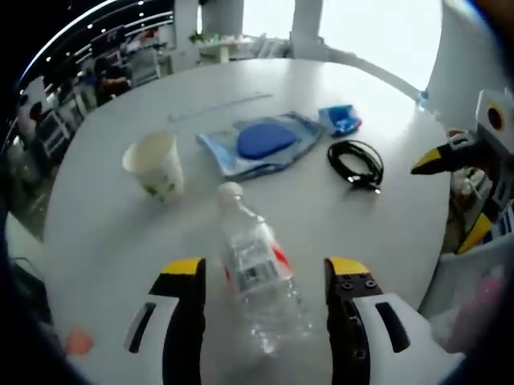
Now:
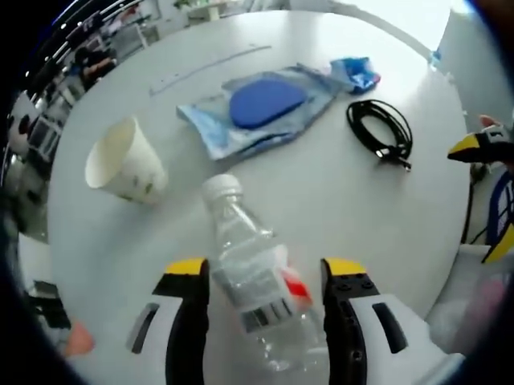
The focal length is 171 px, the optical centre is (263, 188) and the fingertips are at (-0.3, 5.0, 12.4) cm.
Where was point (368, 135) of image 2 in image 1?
[344, 168]
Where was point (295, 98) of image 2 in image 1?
[288, 138]
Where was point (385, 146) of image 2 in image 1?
[357, 174]
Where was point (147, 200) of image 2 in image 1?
[167, 198]
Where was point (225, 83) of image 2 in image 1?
[234, 123]
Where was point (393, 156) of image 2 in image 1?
[365, 183]
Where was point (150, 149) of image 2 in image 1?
[177, 159]
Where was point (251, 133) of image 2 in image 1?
[253, 161]
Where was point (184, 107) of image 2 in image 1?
[202, 135]
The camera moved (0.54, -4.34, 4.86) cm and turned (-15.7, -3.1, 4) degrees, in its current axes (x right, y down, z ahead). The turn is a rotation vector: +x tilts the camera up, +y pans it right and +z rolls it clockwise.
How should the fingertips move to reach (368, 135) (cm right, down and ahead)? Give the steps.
In image 1: (344, 168)
Lens distortion: too large to triangulate
Depth ≈ 18.0 cm
Right of the camera ≈ 13.3 cm
Down from the camera ≈ -6.7 cm
Offset = (right, down, depth) - fingertips = (13.3, -6.7, 18.0) - (-0.3, 5.0, 12.4) = (13.6, -11.7, 5.6) cm
Between the fingers? no
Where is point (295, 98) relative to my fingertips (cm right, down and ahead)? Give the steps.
In image 1: (288, 138)
Lens distortion: too large to triangulate
Depth ≈ 20.0 cm
Right of the camera ≈ 4.3 cm
Down from the camera ≈ -12.0 cm
Offset = (right, down, depth) - fingertips = (4.3, -12.0, 20.0) - (-0.3, 5.0, 12.4) = (4.6, -17.0, 7.6) cm
Between the fingers? no
